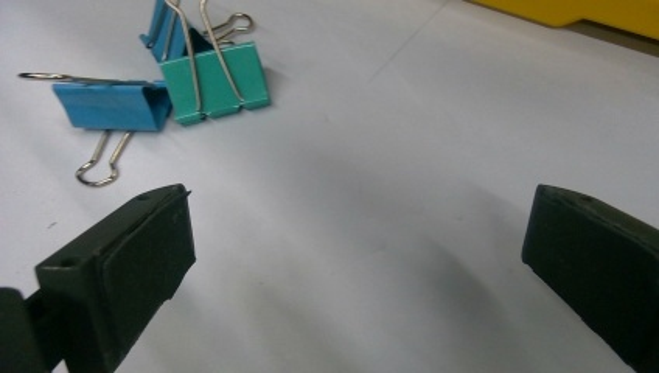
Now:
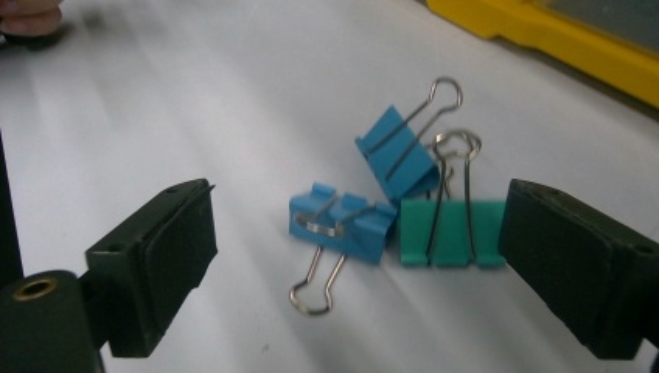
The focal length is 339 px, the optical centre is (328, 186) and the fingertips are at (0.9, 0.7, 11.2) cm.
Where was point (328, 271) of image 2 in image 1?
[114, 148]
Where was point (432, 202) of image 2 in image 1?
[189, 58]
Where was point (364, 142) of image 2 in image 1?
[148, 37]
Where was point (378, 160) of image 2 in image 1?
[158, 46]
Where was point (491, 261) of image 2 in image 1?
[258, 101]
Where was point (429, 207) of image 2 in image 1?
[188, 64]
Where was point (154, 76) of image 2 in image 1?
out of view
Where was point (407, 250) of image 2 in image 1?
[180, 109]
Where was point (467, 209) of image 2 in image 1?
[221, 58]
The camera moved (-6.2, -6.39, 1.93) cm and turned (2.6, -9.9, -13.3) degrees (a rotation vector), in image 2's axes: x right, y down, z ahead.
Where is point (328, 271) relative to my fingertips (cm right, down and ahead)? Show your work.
Same point in image 1: (114, 148)
Lens distortion: small
Without the rotation = (114, 148) rotated by (-2.6, 9.9, 13.3) degrees = (200, 128)
Disparity in y = 128 − 271 = -143 px
Pixels from centre = 128 − 186 = -58 px
Depth = (focal length × move down − pixels from centre × move ahead) / disparity = (339 × (-6.39) − (-58) × 1.93) / (-143) = (-2166.21 − (-111.94)) / (-143) = -2054.27 / (-143) = 14.4 cm
Right of the camera = (x − centre x) × depth / focal length = (328 − 328) × 14.4 / 339 = 0.0 cm
Down from the camera = (y − centre y) × depth / focal length = (271 − 186) × 14.4 / 339 = 3.6 cm
Offset = (right, down, depth) − fingertips = (0.0, 3.6, 14.4) − (0.9, 0.7, 11.2) = (-0.9, 2.9, 3.2) cm
Is that point where the fingertips would close? no
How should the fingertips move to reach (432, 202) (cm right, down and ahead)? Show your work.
Same point in image 1: (189, 58)
Lens distortion: small
Without the rotation = (189, 58) rotated by (-2.6, 9.9, 13.3) degrees = (283, 60)
Disparity in x = 283 − 432 = -149 px
Pixels from centre = 283 − 328 = -45 px
Depth = (focal length × move right − pixels from centre × move ahead) / disparity = (339 × (-6.2) − (-45) × 1.93) / (-149) = (-2101.8 − (-86.85)) / (-149) = -2014.95 / (-149) = 13.5 cm
Right of the camera = (x − centre x) × depth / focal length = (432 − 328) × 13.5 / 339 = 4.1 cm
Down from the camera = (y − centre y) × depth / focal length = (202 − 186) × 13.5 / 339 = 0.6 cm
Offset = (right, down, depth) − fingertips = (4.1, 0.6, 13.5) − (0.9, 0.7, 11.2) = (3.2, -0.1, 2.3) cm
Is that point where the fingertips would close? no
